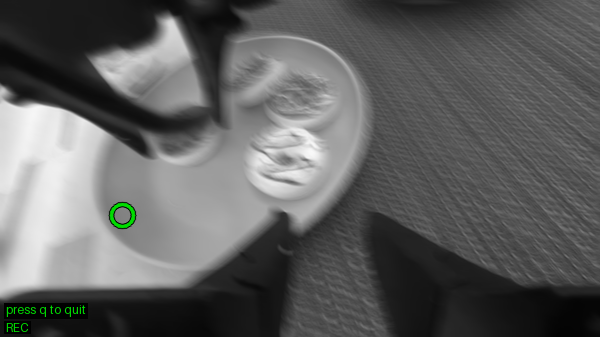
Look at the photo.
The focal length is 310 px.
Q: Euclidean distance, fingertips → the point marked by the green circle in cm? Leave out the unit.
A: 15.7
